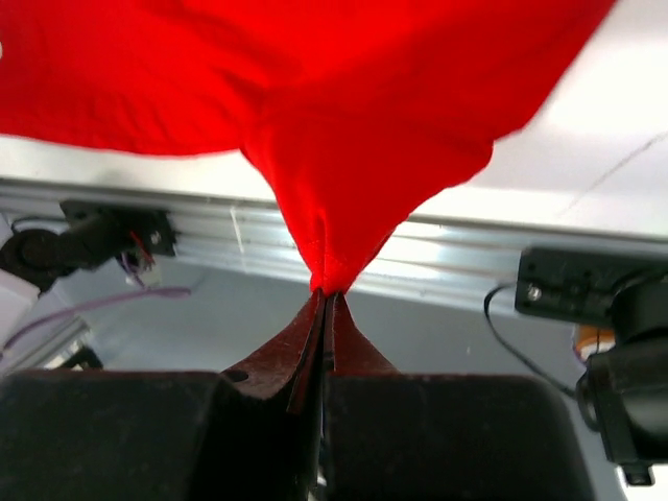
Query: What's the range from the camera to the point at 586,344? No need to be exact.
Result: Approx. 35 cm
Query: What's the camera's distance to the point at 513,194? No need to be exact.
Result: Approx. 32 cm
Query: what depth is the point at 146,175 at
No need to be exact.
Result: Approx. 49 cm
